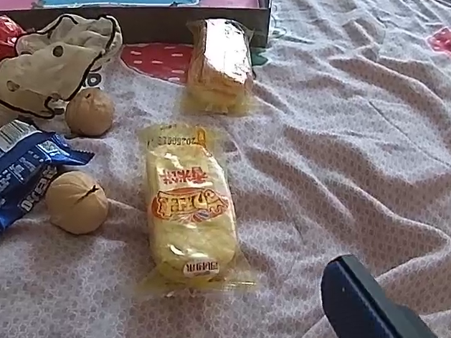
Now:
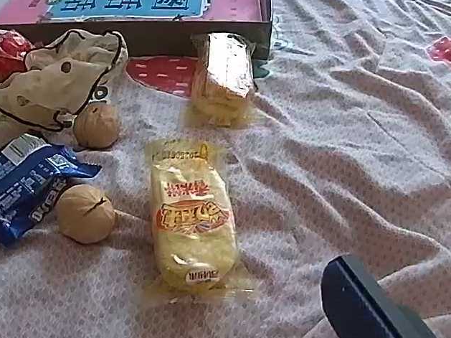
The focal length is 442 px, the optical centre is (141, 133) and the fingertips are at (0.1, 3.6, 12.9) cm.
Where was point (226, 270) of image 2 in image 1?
[226, 262]
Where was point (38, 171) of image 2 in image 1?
[27, 158]
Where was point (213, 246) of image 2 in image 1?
[212, 236]
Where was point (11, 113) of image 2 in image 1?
[1, 99]
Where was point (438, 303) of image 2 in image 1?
[446, 297]
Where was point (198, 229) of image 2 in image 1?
[196, 218]
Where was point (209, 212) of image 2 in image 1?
[208, 200]
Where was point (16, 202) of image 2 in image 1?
[5, 190]
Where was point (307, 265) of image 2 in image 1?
[309, 257]
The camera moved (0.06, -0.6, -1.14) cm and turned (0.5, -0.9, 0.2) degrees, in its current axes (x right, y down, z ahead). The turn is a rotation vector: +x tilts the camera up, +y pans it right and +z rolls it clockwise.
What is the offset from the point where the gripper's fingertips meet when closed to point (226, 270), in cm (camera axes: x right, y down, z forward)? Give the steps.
In image 1: (226, 262)
Lens distortion: small
Corrected for the turn = (226, 262) rotated by (-0.5, 0.9, -0.2) degrees = (234, 266)
Shift in x = 234 - 226 = 8 px, too small to triangulate
Estimated depth ≈ 19.5 cm
Right of the camera ≈ 3.9 cm
Down from the camera ≈ 6.4 cm
Offset = (right, down, depth) - fingertips = (3.9, 6.4, 19.5) - (0.1, 3.6, 12.9) = (3.8, 2.8, 6.6) cm
Would closing now pinch that exact spot? no
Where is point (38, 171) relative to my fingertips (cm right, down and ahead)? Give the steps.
In image 1: (27, 158)
Lens distortion: small
Corrected for the turn = (27, 158) rotated by (-0.5, 0.9, -0.2) degrees = (34, 162)
Shift in y = 162 - 171 = -9 px, too small to triangulate
Estimated depth ≈ 25.7 cm
Right of the camera = (x - centre x) × depth / focal length = (38 - 141) × 25.7 / 442 = -6.0 cm
Down from the camera = (y - centre y) × depth / focal length = (171 - 133) × 25.7 / 442 = 2.2 cm
Offset = (right, down, depth) - fingertips = (-6.0, 2.2, 25.7) - (0.1, 3.6, 12.9) = (-6.1, -1.4, 12.8) cm
Would closing now pinch that exact spot? no
